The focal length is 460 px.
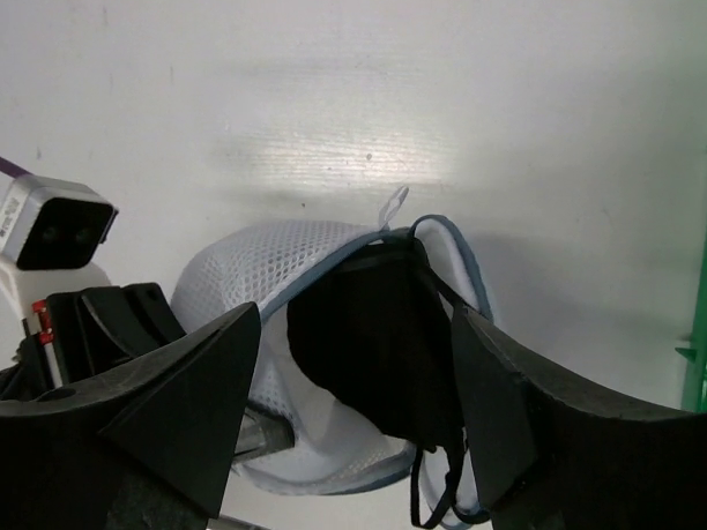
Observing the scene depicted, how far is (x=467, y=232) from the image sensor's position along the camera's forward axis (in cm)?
31.9

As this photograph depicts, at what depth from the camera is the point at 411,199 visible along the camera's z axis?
329 millimetres

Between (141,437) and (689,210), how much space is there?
322mm

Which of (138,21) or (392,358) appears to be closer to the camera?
(392,358)

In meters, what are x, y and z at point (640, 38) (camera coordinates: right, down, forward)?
(0.180, -0.142, 0.274)

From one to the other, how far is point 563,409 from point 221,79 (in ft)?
1.230

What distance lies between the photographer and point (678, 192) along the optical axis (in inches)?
10.83

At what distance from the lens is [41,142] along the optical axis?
0.435m

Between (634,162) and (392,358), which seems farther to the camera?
(634,162)

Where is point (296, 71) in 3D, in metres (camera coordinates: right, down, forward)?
(-0.044, -0.149, 0.348)

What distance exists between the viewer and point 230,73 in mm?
365

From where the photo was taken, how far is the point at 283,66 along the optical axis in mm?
351

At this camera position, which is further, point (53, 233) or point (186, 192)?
point (186, 192)

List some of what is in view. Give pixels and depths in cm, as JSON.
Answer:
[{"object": "laundry bag", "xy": [281, 275], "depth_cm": 21.6}, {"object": "black bra", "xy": [378, 355], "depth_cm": 22.7}]

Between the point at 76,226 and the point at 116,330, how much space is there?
6.2cm

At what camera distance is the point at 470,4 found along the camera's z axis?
303 mm

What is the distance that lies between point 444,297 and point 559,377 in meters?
0.133

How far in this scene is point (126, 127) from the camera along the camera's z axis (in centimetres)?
40.2
